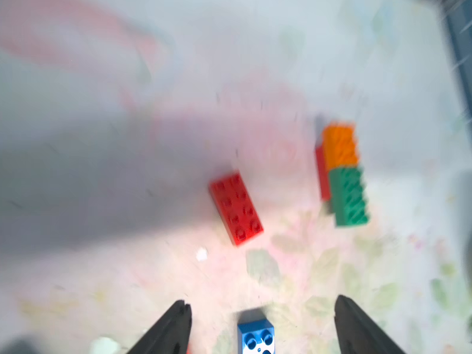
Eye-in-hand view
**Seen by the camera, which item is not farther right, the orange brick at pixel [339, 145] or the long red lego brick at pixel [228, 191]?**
the long red lego brick

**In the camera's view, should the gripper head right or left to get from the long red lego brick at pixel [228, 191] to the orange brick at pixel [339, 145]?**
right

